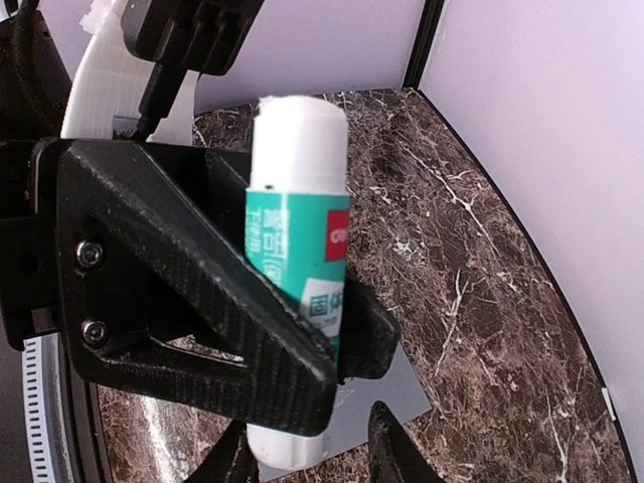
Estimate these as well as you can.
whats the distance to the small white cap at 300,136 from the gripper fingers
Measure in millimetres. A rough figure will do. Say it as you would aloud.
seventy-nine millimetres

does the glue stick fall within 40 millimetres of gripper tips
no

